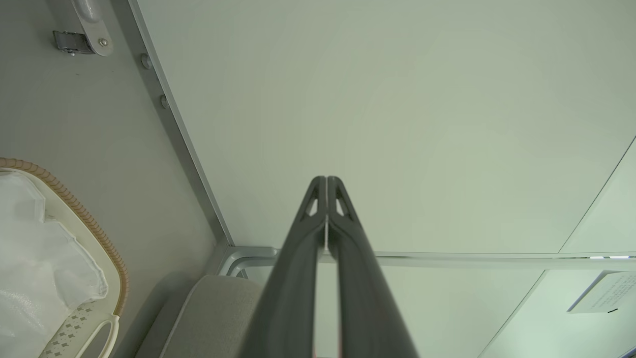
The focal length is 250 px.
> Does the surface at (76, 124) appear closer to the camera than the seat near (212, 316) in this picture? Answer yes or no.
Yes
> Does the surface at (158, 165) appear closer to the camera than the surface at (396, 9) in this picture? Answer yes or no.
No
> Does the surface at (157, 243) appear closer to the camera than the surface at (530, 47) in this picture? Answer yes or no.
No
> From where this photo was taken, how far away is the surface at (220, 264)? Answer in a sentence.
From the viewpoint of this photo, the surface at (220, 264) is 93.0 cm away.
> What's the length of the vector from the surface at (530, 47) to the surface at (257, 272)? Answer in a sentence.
The direct distance between the surface at (530, 47) and the surface at (257, 272) works out to 105.7 cm.
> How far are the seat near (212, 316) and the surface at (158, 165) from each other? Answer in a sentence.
A string stretched from the seat near (212, 316) to the surface at (158, 165) would measure 41.3 cm.
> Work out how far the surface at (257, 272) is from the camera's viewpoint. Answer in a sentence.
Along the camera's viewing axis, the surface at (257, 272) is 99.6 cm out.
